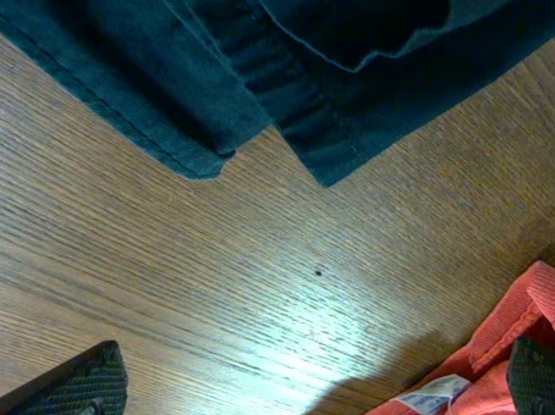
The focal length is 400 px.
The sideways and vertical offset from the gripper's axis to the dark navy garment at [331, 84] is 3 mm right and 61 mm up.
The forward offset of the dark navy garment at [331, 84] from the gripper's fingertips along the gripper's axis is 18 mm.
